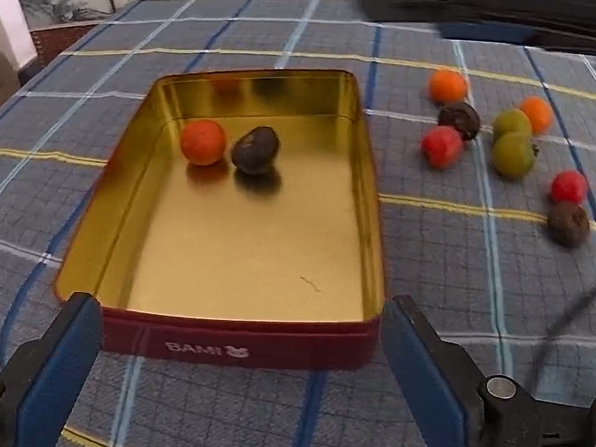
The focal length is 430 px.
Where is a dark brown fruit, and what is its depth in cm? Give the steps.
Position in the image: (255, 152)
Opposite edges: (247, 174), (263, 125)
Apparent span = √((263 − 247)² + (174 − 125)²) = 52 px
True span ≈ 4.0 cm
Depth = focal length × true span ÷ apparent span = 430 × 4.0 ÷ 52 = 33.1 cm
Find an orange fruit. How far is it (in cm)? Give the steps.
Position in the image: (200, 140)
Opposite edges: (180, 143), (226, 143)
Apparent span = 226 − 180 = 46 px
True span ≈ 3.6 cm
Depth = focal length × true span ÷ apparent span = 430 × 3.6 ÷ 46 = 33.7 cm
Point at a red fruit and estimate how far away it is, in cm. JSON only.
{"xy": [441, 146], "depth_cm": 30.5}
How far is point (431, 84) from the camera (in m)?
0.377
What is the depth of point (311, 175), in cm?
33.1
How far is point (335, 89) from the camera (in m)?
0.360
